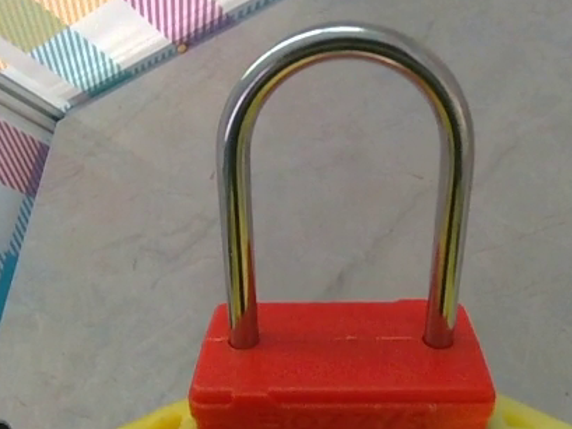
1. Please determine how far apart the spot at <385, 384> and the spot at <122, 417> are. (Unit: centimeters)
About 44.0cm.
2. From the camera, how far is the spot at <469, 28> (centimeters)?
About 40.6cm.
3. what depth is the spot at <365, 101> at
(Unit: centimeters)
About 43.9cm.
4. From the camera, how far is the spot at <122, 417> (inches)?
About 18.0in.
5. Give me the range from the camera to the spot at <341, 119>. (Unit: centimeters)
About 44.7cm.
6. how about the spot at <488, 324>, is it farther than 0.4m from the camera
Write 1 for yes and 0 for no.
0
